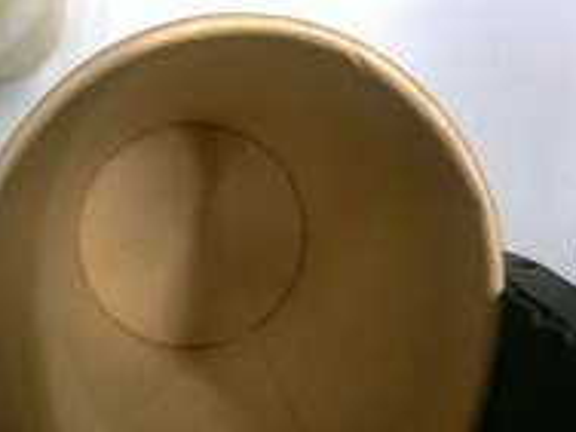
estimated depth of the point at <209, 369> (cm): 14.6
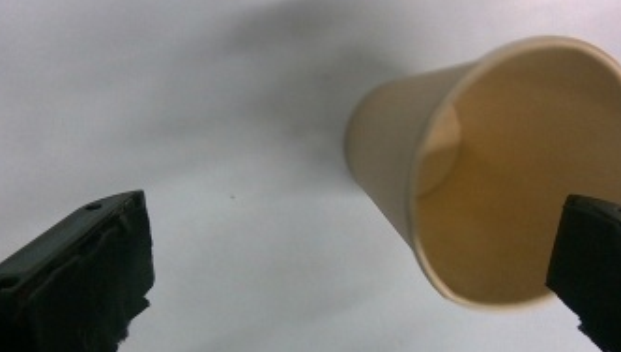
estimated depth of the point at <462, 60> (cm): 17.8
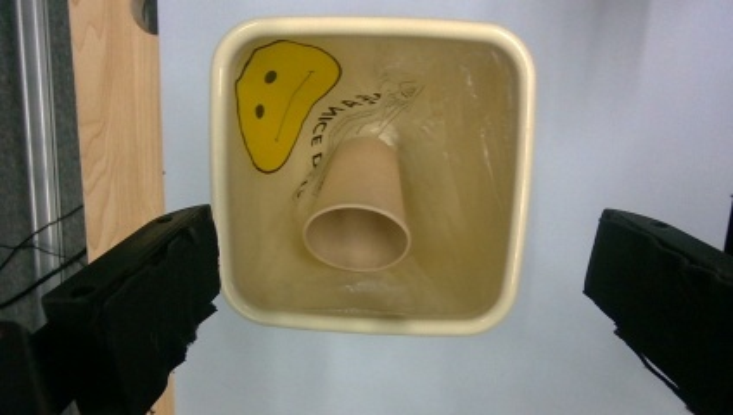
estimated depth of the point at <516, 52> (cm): 17.4
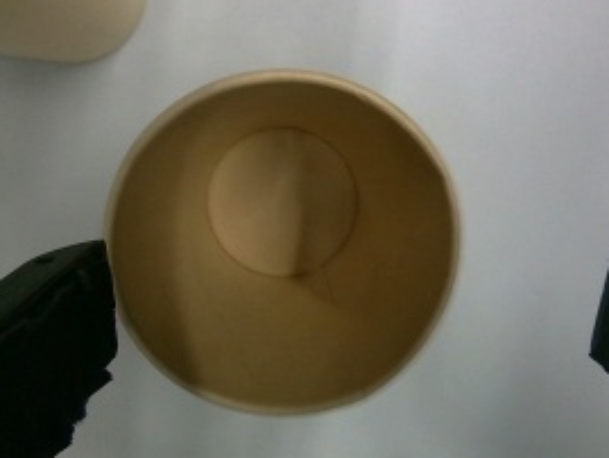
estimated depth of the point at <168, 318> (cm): 11.7
